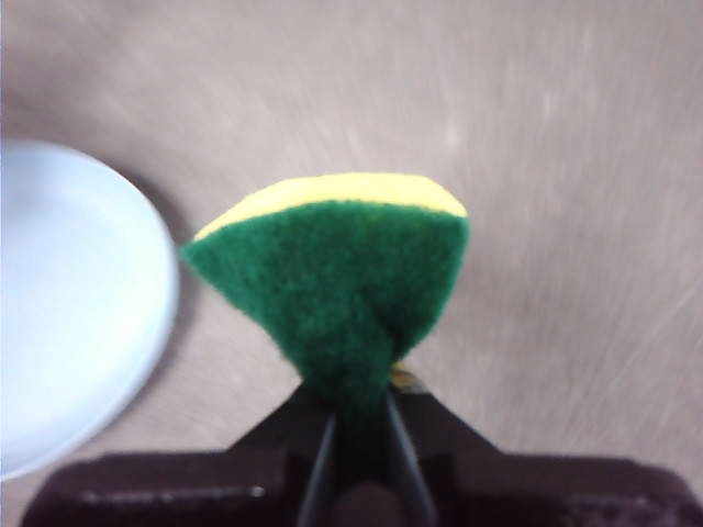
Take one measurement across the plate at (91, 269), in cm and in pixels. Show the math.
True span: about 17.1 cm
Edge pixels: (88, 156), (89, 437)
Apparent span = sqrt((89 - 88)^2 + (437 - 156)^2) = 281 px
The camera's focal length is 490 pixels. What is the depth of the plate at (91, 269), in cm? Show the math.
Depth = focal length * true span / apparent span = 490 * 17.1 / 281 = 29.8 cm
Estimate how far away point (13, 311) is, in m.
0.30
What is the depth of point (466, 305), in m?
0.33
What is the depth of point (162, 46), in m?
0.38
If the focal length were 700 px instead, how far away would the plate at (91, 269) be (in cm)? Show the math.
Depth = focal length * true span / apparent span = 700 * 17.1 / 281 = 42.6 cm
